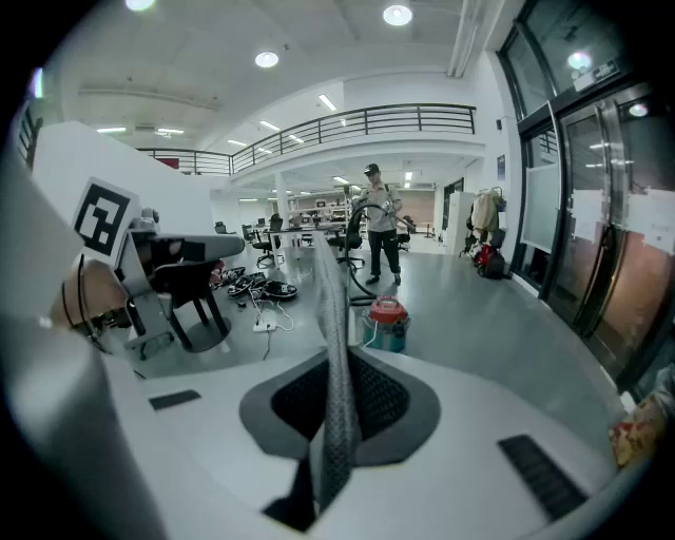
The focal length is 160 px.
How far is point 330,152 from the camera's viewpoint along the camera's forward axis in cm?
364.2

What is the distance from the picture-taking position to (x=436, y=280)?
230.0 centimetres

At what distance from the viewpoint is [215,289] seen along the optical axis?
232.5 centimetres

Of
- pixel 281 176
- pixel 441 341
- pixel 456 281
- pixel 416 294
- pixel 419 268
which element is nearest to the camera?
pixel 441 341

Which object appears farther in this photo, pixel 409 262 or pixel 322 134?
pixel 322 134

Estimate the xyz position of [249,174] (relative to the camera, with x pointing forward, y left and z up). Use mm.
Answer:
(4791, 3379, 3393)

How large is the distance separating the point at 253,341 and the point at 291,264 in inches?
91.53

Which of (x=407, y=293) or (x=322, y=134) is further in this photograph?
(x=322, y=134)

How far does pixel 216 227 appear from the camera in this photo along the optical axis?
17.823 feet

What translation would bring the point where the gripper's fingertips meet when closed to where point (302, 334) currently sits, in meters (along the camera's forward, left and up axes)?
(1.284, 0.370, -0.568)

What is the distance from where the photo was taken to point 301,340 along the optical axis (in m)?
1.320

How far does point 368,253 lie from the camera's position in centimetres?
393.7

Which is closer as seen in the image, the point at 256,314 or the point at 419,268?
the point at 256,314

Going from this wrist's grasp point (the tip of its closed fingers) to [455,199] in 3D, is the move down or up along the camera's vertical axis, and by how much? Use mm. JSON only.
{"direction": "up", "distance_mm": 1953}

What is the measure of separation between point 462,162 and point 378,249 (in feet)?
13.388

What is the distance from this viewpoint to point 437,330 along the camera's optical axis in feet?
4.213

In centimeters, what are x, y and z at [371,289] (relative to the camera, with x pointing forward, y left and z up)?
(213.6, -39.6, -29.2)

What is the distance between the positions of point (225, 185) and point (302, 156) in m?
3.680

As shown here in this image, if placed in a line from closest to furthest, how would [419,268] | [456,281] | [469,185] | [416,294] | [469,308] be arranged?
[469,308] → [416,294] → [456,281] → [419,268] → [469,185]

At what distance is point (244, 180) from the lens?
16.363 ft

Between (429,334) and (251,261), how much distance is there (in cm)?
428.5

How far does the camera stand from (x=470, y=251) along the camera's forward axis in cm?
290.1

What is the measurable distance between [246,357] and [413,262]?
127.64 inches

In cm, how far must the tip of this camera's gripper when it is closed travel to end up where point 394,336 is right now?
93.9

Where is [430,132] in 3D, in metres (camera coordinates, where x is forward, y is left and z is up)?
(2.625, -1.959, 3.027)

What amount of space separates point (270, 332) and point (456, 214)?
4.844 meters

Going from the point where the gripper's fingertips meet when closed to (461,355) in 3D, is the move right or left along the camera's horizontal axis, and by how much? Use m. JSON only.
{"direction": "right", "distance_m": 0.931}
